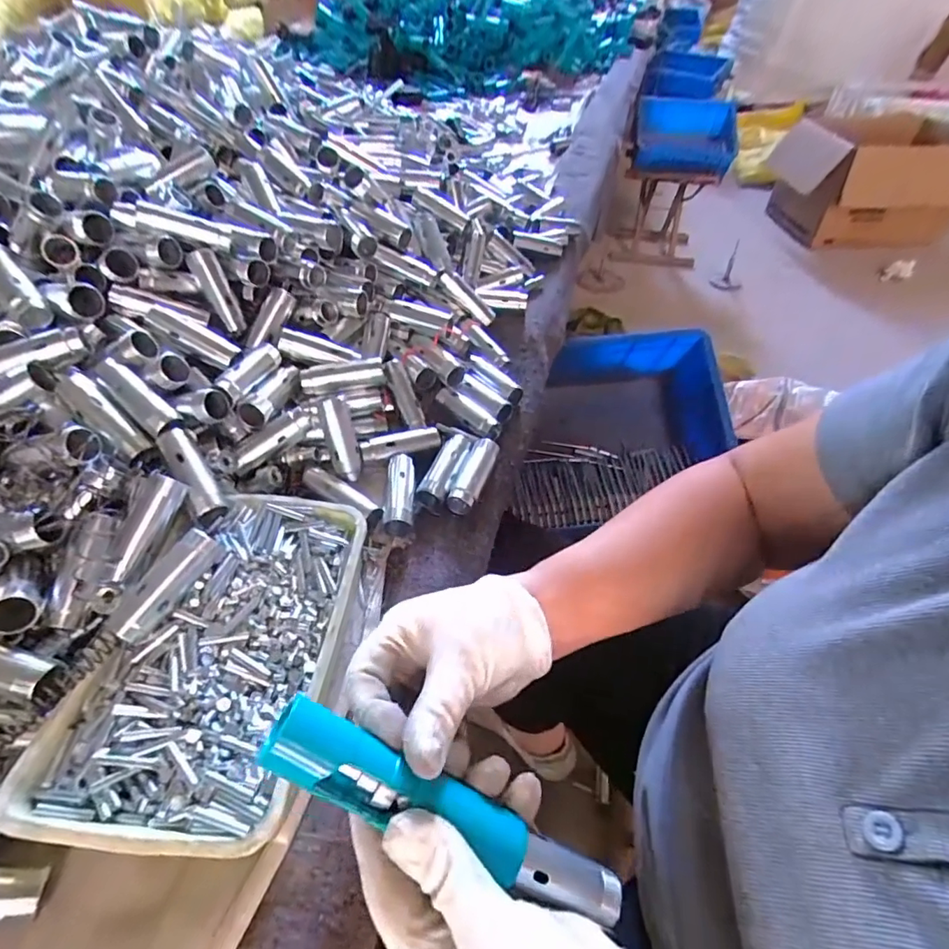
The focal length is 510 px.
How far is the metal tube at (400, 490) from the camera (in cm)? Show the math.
Endpoints: (401, 454), (397, 537)
Actual size: about 6.5 cm
Size in pixels = sqrt((401 - 397)^2 + (537 - 454)^2) = 83 px
Depth = focal length * actual size / size in pixels = 510 * 6.5 / 83 = 39.9 cm
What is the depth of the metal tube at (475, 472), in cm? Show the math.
Endpoints: (490, 439), (453, 514)
Actual size: about 6.9 cm
Size in pixels = sqrt((490 - 453)^2 + (514 - 439)^2) = 84 px
Depth = focal length * actual size / size in pixels = 510 * 6.9 / 84 = 41.9 cm
